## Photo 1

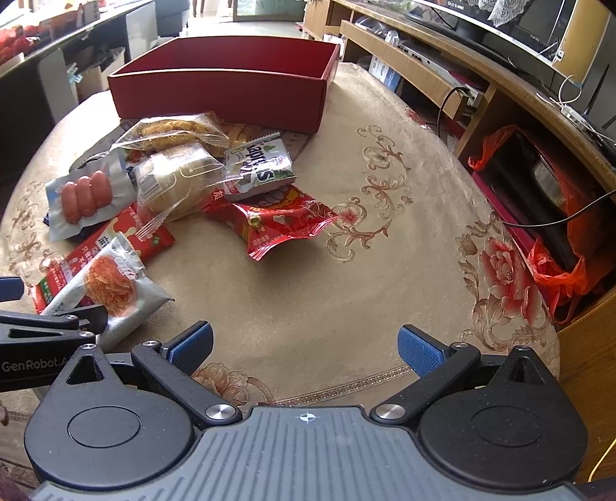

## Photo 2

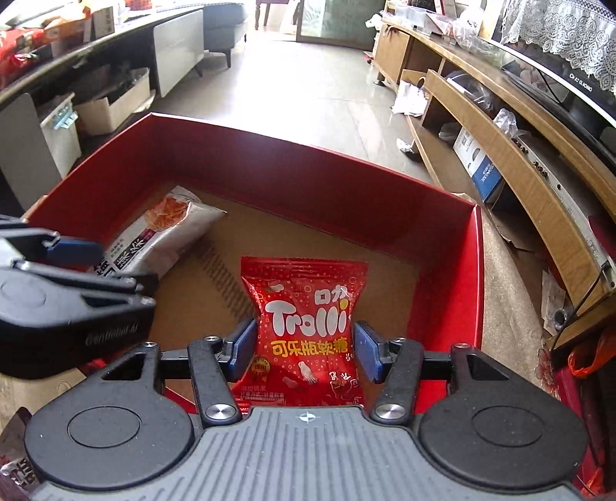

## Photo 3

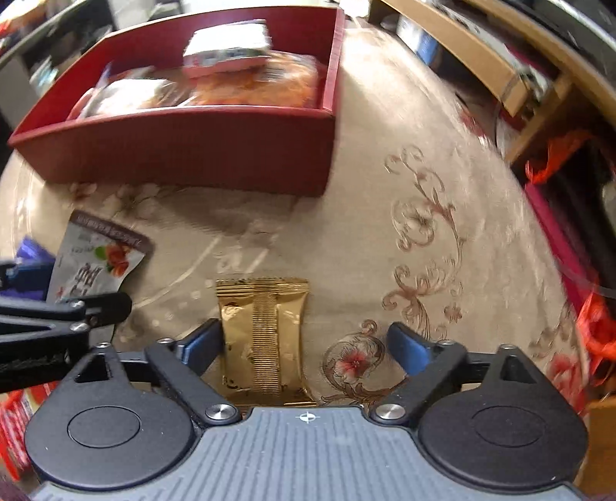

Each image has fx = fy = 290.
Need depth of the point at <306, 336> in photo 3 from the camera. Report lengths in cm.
The estimated depth of the point at <306, 336> in photo 3 from the camera is 14.9 centimeters.
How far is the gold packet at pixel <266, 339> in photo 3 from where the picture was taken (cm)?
Measured from the camera, the gold packet at pixel <266, 339> in photo 3 is 12.8 centimeters away.
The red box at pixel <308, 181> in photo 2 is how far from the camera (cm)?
The range from the camera to the red box at pixel <308, 181> in photo 2 is 20.1 centimeters.
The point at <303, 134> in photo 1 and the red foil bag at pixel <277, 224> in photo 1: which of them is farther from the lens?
When the point at <303, 134> in photo 1 and the red foil bag at pixel <277, 224> in photo 1 are compared by camera distance, the farther is the point at <303, 134> in photo 1.
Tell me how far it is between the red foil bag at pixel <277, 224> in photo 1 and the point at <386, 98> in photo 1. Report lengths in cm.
The 3D distance between the red foil bag at pixel <277, 224> in photo 1 and the point at <386, 98> in photo 1 comes to 32.6 centimeters.
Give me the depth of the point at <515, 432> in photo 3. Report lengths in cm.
The distance from the camera to the point at <515, 432> in photo 3 is 4.0 centimeters.
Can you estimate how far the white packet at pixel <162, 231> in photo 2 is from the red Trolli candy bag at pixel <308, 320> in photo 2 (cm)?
In the real scene, the red Trolli candy bag at pixel <308, 320> in photo 2 and the white packet at pixel <162, 231> in photo 2 are separated by 11.9 centimeters, point to point.
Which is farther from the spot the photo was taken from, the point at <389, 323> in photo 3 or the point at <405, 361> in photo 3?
Seen from the camera, of the point at <389, 323> in photo 3 and the point at <405, 361> in photo 3 the further one is the point at <389, 323> in photo 3.
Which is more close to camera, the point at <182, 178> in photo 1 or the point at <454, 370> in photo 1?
In the comparison between the point at <182, 178> in photo 1 and the point at <454, 370> in photo 1, the closer to the camera is the point at <454, 370> in photo 1.
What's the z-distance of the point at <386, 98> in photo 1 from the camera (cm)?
From the lens, the point at <386, 98> in photo 1 is about 38.3 centimeters away.
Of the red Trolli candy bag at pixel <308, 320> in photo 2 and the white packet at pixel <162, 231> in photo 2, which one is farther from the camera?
Of the white packet at pixel <162, 231> in photo 2 and the red Trolli candy bag at pixel <308, 320> in photo 2, the one sitting further away is the white packet.
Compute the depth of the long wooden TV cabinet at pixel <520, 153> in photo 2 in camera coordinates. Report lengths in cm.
Seen from the camera, the long wooden TV cabinet at pixel <520, 153> in photo 2 lies at a depth of 33.7 centimeters.
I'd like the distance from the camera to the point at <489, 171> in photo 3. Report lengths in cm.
The estimated depth of the point at <489, 171> in photo 3 from the camera is 20.0 centimeters.
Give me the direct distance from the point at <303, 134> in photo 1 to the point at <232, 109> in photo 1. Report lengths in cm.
A string stretched from the point at <303, 134> in photo 1 to the point at <232, 109> in photo 1 would measure 8.4 centimeters.
